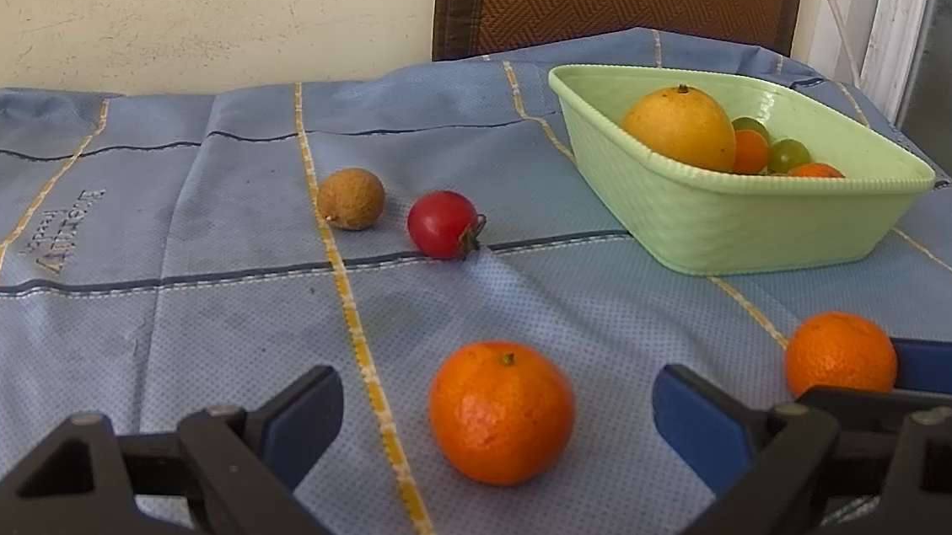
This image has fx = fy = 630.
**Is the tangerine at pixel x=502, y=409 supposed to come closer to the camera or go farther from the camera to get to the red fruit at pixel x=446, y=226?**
Farther.

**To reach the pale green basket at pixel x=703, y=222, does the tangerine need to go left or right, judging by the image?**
Right.

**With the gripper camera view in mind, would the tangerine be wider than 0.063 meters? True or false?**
False.

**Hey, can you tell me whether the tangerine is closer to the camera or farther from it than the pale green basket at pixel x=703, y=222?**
Closer.

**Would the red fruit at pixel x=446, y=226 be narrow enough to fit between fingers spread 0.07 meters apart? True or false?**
True.

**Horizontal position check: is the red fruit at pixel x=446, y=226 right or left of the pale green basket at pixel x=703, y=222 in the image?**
Left.

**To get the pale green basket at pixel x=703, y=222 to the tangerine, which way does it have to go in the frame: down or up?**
Down.

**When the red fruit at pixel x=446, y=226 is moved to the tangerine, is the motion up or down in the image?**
Down.

